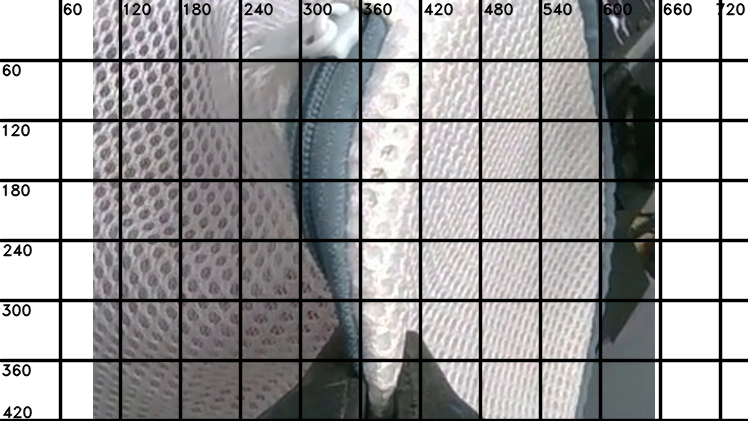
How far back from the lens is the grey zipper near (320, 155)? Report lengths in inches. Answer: 4.4 inches
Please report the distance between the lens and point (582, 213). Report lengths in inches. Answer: 8.7 inches
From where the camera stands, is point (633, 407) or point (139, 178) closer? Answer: point (139, 178)
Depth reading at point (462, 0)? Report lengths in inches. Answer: 5.7 inches
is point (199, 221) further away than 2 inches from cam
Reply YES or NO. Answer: YES
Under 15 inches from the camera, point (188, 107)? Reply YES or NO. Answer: YES
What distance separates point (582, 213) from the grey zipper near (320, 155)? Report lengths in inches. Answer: 5.1 inches
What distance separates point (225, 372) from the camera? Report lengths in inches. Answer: 6.2 inches
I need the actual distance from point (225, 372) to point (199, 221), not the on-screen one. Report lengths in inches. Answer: 1.3 inches
